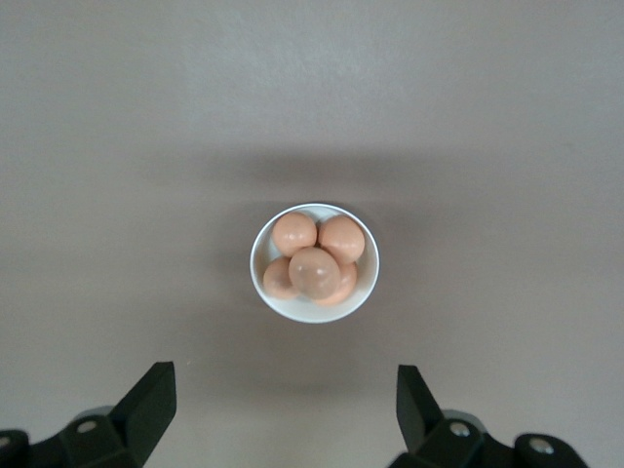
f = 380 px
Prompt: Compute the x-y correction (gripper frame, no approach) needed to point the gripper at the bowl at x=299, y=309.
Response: Left: 0.2 cm; down: 3.8 cm

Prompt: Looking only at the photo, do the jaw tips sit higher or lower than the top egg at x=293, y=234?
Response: Lower

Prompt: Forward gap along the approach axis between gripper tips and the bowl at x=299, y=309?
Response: 20.9 cm

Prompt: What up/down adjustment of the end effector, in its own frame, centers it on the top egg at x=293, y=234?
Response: Up: 4.0 cm

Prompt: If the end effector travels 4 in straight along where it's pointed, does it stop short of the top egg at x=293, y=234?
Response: Yes

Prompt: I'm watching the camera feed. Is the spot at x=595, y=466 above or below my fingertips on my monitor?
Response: Below

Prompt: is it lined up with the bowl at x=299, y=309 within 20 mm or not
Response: No

